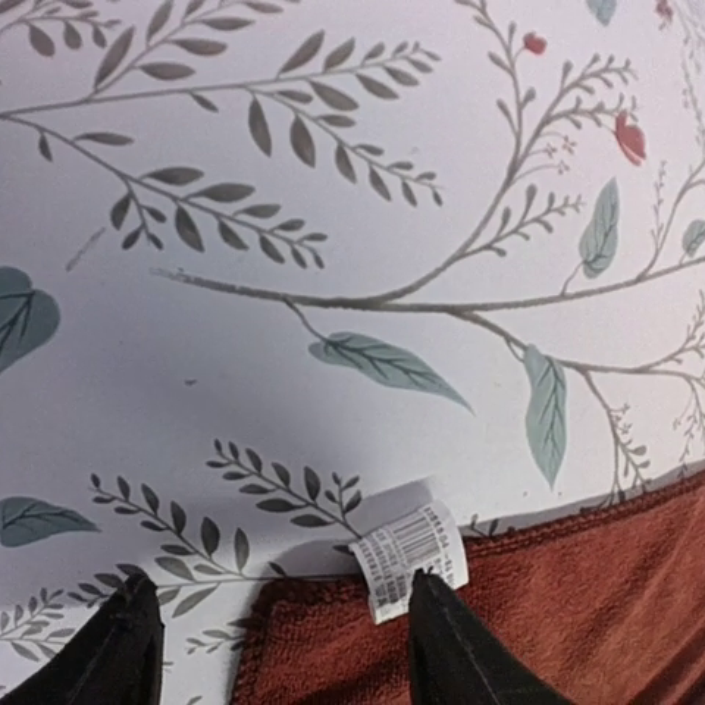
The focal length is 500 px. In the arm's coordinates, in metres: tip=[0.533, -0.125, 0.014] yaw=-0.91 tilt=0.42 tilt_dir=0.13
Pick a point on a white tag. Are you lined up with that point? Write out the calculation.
White tag: pixel (423, 539)
Where the gripper would land: (274, 574)
Offset right in the image ≈ 0.033 m
Offset up in the image ≈ 0.008 m
Image right, in the arm's axes = (cos(yaw), sin(yaw)) = (cos(-0.91), sin(-0.91)) = (0.614, -0.790)
Image up, in the arm's axes = (-sin(yaw), cos(yaw)) = (0.790, 0.614)
Move = offset right × image right + offset up × image up = 0.033 × (0.614, -0.790) + 0.008 × (0.790, 0.614) = (0.027, -0.021) m
Target = tip + move = (0.533, -0.125) + (0.027, -0.021) = (0.560, -0.146) m
Distance to move = √(0.027² + (-0.021)²) = 0.034 m
Lined up (within 0.02 m)? 0.034 ≥ 0.02, so no
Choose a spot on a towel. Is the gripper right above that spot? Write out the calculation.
Towel: pixel (626, 602)
Where the gripper would land: (274, 574)
Offset right in the image ≈ 0.126 m
Offset up in the image ≈ -0.043 m
Image right, in the arm's axes = (cos(yaw), sin(yaw)) = (cos(-0.91), sin(-0.91)) = (0.614, -0.790)
Image up, in the arm's axes = (-sin(yaw), cos(yaw)) = (0.790, 0.614)
Move = offset right × image right + offset up × image up = 0.126 × (0.614, -0.790) + (-0.043) × (0.790, 0.614) = (0.043, -0.126) m
Target = tip + move = (0.533, -0.125) + (0.043, -0.126) = (0.576, -0.251) m
Distance to move = √(0.043² + (-0.126)²) = 0.133 m
Lined up (within 0.02 m)? 0.133 ≥ 0.02, so no
